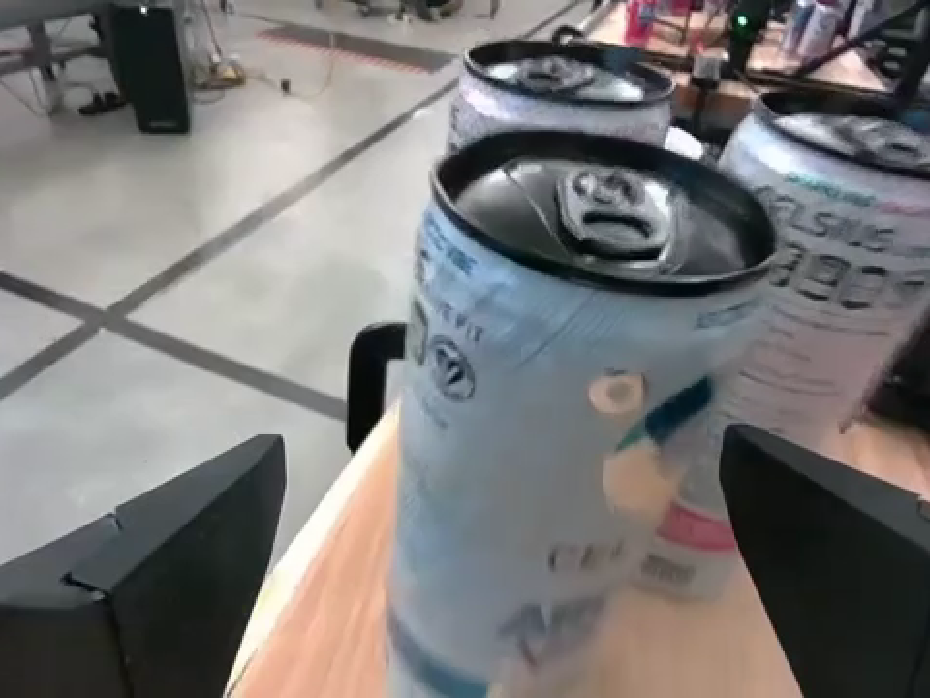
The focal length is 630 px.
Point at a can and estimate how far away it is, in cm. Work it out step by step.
Pixel: (576, 86)
Edge pixels: (456, 96), (673, 90)
Apparent span = sqrt((673 - 456)^2 + (96 - 90)^2) = 217 px
True span: about 5.3 cm
Depth = focal length * true span / apparent span = 630 * 5.3 / 217 = 15.4 cm
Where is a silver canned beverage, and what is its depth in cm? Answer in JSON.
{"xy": [597, 245], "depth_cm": 8.0}
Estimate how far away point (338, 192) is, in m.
2.62
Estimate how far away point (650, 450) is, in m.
0.09
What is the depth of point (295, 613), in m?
0.20
